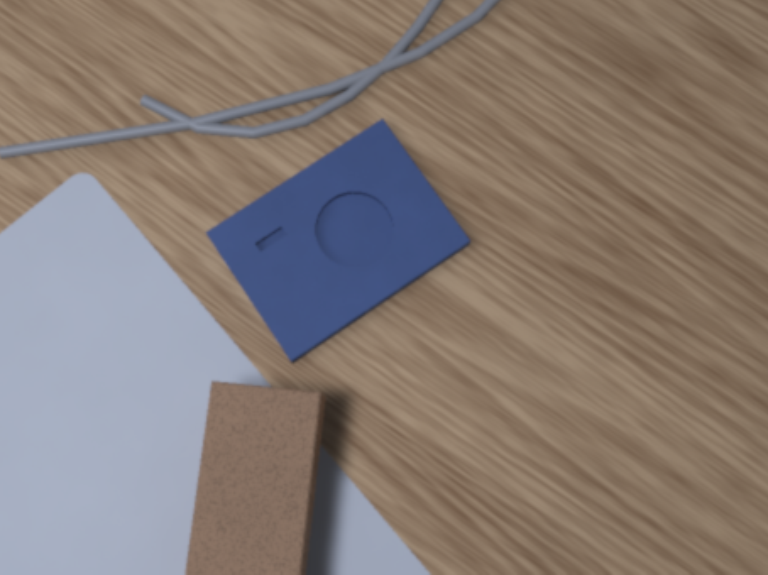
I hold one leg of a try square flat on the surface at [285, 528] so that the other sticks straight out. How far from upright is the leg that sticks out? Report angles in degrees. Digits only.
0

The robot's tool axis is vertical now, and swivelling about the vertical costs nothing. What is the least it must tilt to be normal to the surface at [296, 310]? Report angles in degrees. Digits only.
0

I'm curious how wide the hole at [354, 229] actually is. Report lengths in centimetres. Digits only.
4

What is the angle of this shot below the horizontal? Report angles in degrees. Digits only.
80

